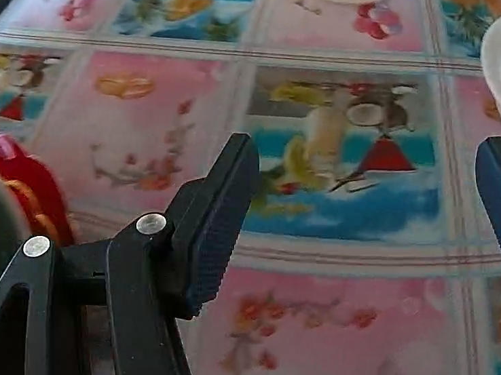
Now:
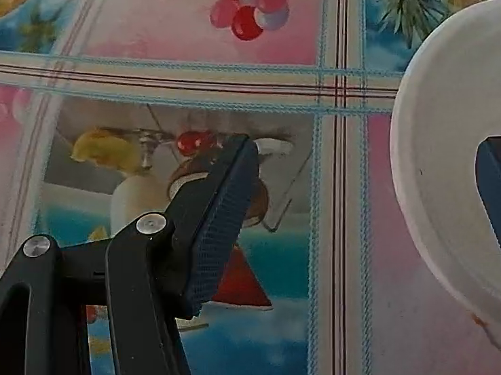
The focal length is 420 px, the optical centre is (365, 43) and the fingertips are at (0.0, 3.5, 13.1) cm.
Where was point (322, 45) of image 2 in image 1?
[424, 43]
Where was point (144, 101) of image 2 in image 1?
[320, 68]
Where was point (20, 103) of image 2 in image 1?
[218, 70]
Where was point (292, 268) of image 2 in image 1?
[426, 151]
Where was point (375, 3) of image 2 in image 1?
[451, 23]
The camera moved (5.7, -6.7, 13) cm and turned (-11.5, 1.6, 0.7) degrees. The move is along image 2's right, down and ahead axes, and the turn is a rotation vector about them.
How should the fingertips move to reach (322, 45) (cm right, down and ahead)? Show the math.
Same point in image 1: (424, 43)
Lens distortion: small
Corrected for the turn = (424, 43) rotated by (11.5, -1.6, -0.7) degrees = (413, -43)
Disparity in x = 413 - 322 = 91 px
Pixels from centre = 413 - 365 = 48 px
Depth = (focal length * move right - pixels from centre * move ahead) / disparity = (420 * 5.7 - 48 * 13) / 91 = (2394 - 624) / 91 = 1770 / 91 = 19.5 cm
Right of the camera = (x - centre x) * depth / focal length = (322 - 365) * 19.5 / 420 = -2.0 cm
Down from the camera = (y - centre y) * depth / focal length = (45 - 43) * 19.5 / 420 = 0.1 cm
From the fingertips = (right, down, depth) - fingertips = (-2.0, 0.1, 19.5) - (0.0, 3.5, 13.1) = (-2.0, -3.4, 6.4) cm
Between the fingers? no
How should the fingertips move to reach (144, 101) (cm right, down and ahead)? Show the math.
Same point in image 1: (320, 68)
Lens distortion: too large to triangulate
Depth: about 16.7 cm
Right of the camera: about -9.8 cm
Down from the camera: about 2.6 cm
From the fingertips = (right, down, depth) - fingertips = (-9.8, 2.6, 16.7) - (0.0, 3.5, 13.1) = (-9.8, -0.9, 3.6) cm
Between the fingers? no
